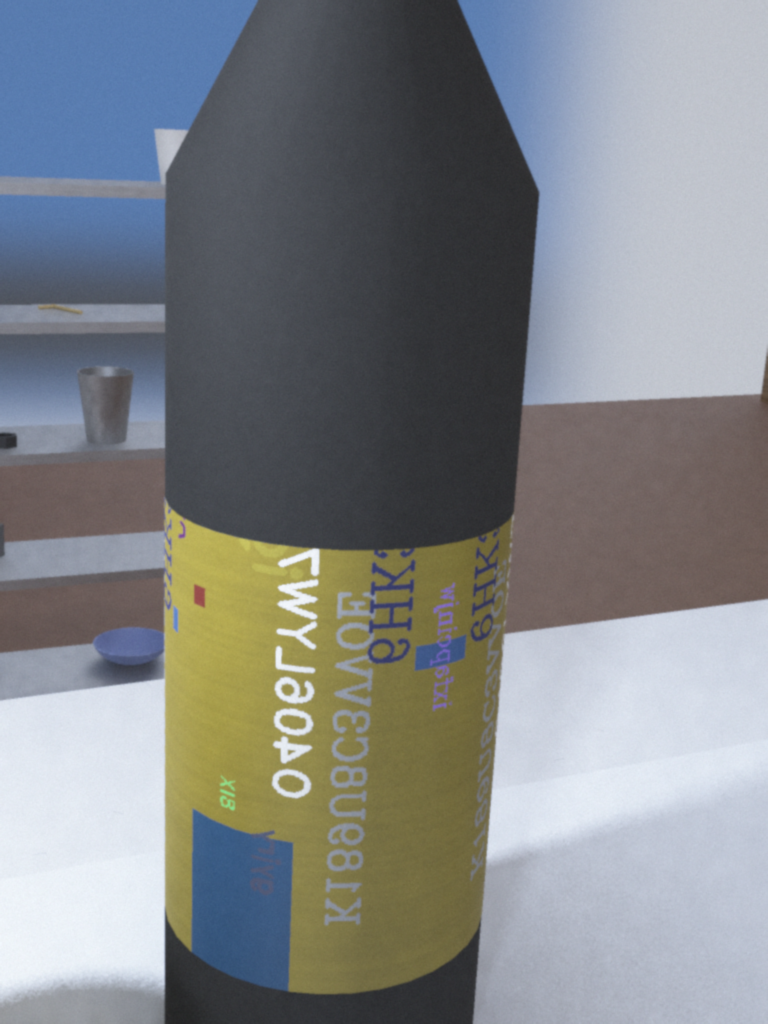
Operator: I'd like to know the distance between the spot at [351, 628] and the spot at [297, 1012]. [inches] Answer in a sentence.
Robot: The distance of the spot at [351, 628] from the spot at [297, 1012] is about 4.0 in.
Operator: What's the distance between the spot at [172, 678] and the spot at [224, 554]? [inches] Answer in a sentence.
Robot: The segment joining the spot at [172, 678] and the spot at [224, 554] has a length of 1.8 in.
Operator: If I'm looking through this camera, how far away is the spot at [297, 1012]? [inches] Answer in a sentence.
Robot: Measured from the camera, the spot at [297, 1012] is 12.6 in away.
